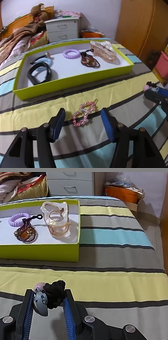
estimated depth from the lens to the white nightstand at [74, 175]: 0.86 meters.
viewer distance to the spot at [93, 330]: 0.07 meters.
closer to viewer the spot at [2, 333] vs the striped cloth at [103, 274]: The spot at [2, 333].
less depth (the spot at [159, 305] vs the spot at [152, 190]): The spot at [159, 305].
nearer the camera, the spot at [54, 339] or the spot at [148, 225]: The spot at [54, 339].
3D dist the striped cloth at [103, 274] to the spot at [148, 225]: 1.29 meters.
